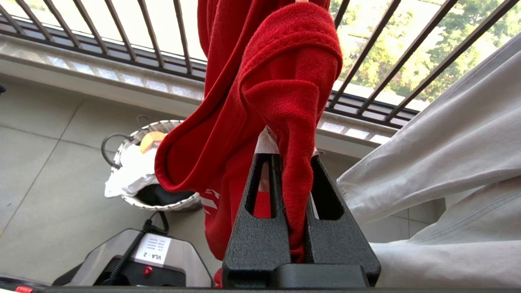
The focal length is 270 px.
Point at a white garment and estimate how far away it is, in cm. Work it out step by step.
Position in the image: (134, 176)
Edges: (131, 145), (131, 196)
Apparent span = 196 - 145 = 51 px
True span ≈ 19.3 cm
Distance from the camera = focal length · true span / apparent span = 270 · 19.3 / 51 = 102.2 cm
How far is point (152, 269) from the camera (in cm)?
93.2
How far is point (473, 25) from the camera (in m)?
0.71
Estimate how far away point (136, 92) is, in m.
1.18
